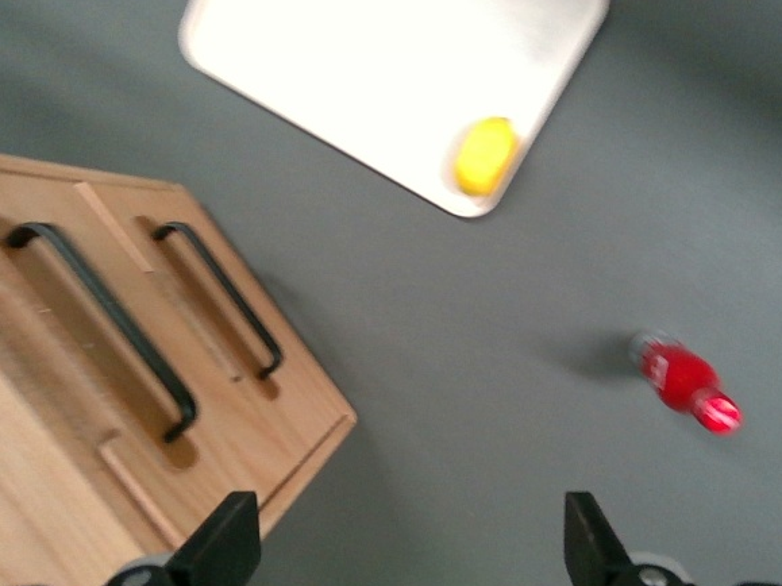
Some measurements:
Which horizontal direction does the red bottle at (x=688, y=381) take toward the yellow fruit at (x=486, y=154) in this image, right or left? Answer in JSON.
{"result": "left"}
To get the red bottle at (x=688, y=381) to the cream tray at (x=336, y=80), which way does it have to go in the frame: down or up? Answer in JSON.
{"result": "up"}
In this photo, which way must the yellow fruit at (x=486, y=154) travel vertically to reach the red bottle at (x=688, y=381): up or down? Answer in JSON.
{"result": "down"}
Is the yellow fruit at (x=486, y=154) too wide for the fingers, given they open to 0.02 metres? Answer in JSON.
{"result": true}
